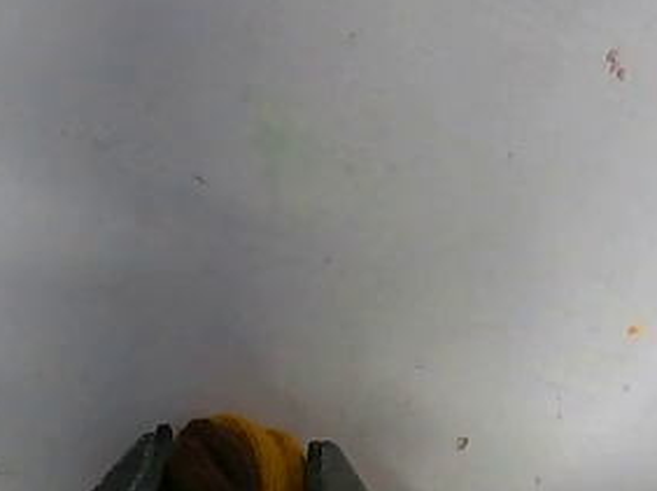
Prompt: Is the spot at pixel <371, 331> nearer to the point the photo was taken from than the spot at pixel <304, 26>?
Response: nope

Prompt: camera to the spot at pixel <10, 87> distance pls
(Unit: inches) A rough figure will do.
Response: 5 inches

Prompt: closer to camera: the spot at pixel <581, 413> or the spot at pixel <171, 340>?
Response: the spot at pixel <171, 340>

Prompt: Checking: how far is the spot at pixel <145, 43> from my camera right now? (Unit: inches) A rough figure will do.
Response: 5 inches

